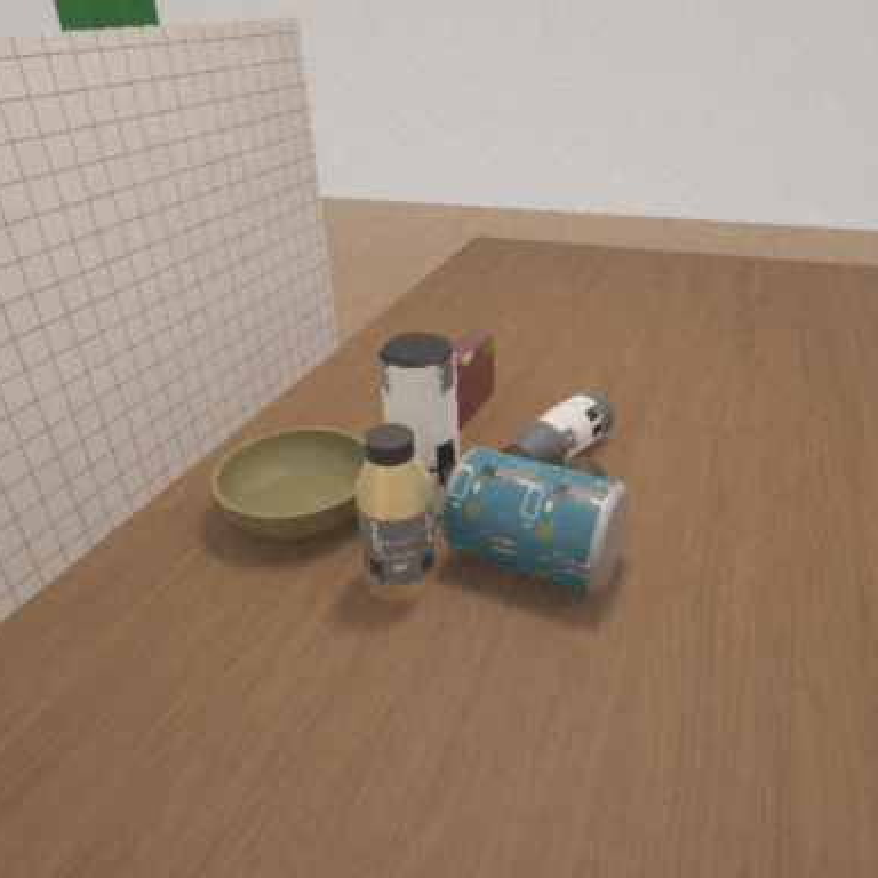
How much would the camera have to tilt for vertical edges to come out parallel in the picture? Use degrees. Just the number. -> 31
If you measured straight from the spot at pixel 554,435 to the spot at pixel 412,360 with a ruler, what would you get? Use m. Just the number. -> 0.152
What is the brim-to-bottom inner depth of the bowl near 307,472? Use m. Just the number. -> 0.031
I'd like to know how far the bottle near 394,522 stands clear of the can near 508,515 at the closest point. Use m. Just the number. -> 0.006
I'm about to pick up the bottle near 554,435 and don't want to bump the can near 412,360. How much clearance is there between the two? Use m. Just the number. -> 0.033
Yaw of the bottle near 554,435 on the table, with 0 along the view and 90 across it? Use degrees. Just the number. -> 46
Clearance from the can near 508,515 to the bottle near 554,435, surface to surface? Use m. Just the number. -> 0.029
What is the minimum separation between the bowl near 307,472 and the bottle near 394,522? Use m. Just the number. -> 0.031
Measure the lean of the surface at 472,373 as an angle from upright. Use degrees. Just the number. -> 0
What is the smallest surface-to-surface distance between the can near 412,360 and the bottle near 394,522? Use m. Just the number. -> 0.038
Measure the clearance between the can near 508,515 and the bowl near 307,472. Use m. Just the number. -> 0.069
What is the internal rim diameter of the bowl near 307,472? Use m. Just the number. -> 0.115
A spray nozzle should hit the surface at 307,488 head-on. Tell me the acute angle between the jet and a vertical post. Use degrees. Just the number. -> 0
